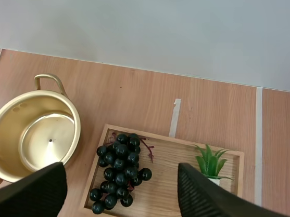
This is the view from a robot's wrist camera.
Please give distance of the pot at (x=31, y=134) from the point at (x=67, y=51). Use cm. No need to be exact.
Roughly 20 cm.
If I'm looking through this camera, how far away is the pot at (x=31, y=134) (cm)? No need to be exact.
Roughly 41 cm.
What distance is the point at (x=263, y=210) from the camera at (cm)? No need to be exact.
Roughly 6 cm.
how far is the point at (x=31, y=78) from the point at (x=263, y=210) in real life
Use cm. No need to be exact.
Roughly 52 cm.
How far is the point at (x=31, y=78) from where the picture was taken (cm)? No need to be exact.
Roughly 47 cm.
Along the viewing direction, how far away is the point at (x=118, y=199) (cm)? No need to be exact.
Roughly 32 cm.
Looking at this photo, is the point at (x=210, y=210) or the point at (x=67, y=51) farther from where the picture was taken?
The point at (x=67, y=51).
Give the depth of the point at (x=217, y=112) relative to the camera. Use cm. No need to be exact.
Roughly 41 cm.
